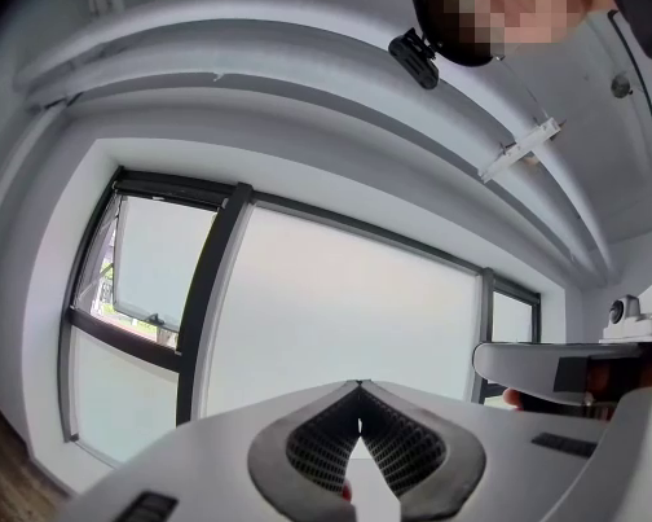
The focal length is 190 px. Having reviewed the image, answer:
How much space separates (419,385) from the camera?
0.900m

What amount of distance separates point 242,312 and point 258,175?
61.8cm

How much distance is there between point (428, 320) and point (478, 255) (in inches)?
20.36

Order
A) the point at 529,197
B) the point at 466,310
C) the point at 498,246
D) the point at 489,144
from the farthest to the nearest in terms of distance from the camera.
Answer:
the point at 466,310, the point at 498,246, the point at 529,197, the point at 489,144

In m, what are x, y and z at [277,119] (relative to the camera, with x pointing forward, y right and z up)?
(0.773, -0.224, 0.613)

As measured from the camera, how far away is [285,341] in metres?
0.862

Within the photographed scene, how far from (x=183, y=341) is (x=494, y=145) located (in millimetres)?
1520

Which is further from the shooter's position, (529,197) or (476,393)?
(476,393)

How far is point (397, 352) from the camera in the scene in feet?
3.063

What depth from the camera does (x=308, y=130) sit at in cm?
78.3

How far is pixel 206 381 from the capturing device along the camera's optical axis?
73.4 centimetres

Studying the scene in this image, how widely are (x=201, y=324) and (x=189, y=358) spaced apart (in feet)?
0.495

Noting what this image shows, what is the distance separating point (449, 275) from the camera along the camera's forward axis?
1131mm

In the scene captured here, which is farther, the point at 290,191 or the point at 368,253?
the point at 368,253

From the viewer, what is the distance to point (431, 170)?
2.756ft

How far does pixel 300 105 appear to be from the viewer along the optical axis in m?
0.724

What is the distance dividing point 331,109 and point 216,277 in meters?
0.840

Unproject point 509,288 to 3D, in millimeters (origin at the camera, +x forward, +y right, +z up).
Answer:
(1101, 1391, -175)

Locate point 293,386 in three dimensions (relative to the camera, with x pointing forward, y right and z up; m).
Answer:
(0.805, -0.170, -0.577)

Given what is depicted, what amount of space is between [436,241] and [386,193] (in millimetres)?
474

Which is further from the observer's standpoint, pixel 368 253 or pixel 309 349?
pixel 368 253

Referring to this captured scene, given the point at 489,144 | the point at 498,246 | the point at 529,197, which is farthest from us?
the point at 498,246

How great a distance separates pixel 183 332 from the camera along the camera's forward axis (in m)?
0.712
